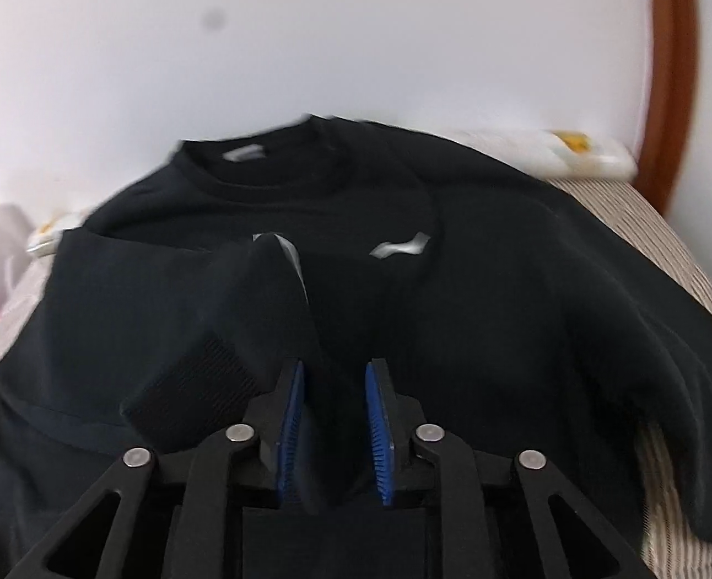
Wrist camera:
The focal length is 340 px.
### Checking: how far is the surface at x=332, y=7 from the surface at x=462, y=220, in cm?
26.0 centimetres.

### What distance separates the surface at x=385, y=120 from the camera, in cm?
35.9 centimetres.

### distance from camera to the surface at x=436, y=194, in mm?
318 millimetres.

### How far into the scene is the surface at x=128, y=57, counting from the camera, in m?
0.271 metres.

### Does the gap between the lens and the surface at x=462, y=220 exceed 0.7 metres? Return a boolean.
False

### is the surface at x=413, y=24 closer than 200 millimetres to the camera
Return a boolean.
False

